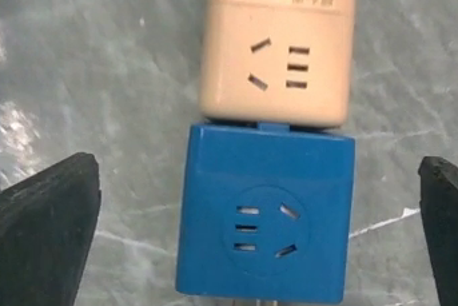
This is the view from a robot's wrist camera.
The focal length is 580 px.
### is the blue cube @ 270,173 less than 10 centimeters across
A. Yes B. No
A.

### Choose up or down. In the frame, which way is the blue cube @ 270,173 from the tan cube @ 282,11?
A. up B. down
B.

